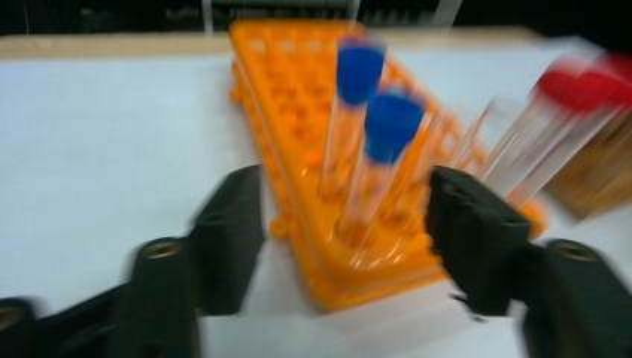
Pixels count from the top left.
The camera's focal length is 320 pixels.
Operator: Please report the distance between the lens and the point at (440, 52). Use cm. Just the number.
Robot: 42.9
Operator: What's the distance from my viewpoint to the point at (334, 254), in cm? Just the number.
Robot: 13.1
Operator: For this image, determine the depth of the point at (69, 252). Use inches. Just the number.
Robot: 6.5
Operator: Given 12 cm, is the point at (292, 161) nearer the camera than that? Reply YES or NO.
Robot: NO.
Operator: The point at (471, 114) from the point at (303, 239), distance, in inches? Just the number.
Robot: 9.9
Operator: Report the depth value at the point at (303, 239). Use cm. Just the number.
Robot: 15.8
